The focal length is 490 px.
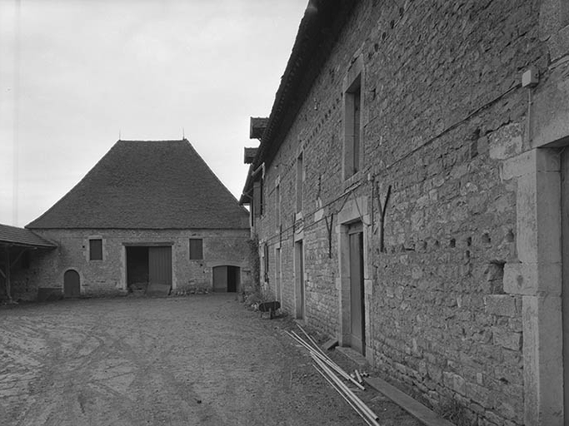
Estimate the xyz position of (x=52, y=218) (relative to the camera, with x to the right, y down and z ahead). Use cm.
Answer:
(-1168, 27, 2491)

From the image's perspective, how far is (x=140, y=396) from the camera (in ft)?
18.2

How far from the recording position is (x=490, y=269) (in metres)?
3.66

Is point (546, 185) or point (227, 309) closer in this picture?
point (546, 185)

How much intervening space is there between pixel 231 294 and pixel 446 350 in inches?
832

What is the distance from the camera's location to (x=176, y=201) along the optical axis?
2714cm

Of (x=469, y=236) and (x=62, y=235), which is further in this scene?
(x=62, y=235)

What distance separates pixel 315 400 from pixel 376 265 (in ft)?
5.87

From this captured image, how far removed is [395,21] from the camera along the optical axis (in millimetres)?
5513

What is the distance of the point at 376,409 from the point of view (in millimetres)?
4759

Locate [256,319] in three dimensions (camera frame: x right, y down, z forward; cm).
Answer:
(-75, 283, 1312)

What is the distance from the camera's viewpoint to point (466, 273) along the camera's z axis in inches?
157

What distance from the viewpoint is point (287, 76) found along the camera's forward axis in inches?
386

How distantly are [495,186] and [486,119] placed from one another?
532 mm

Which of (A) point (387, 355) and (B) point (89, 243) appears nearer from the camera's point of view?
(A) point (387, 355)

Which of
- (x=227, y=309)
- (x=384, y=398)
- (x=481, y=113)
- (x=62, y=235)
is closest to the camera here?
(x=481, y=113)

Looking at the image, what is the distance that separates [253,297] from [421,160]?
14137mm

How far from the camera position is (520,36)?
131 inches

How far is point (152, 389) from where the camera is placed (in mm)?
5820

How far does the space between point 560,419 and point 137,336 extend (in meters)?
8.97

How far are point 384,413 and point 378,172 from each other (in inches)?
109

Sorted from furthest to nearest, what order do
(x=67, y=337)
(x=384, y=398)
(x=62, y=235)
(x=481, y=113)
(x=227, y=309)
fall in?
(x=62, y=235), (x=227, y=309), (x=67, y=337), (x=384, y=398), (x=481, y=113)

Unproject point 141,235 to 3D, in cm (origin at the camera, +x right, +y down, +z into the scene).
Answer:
(-736, 118, 2536)
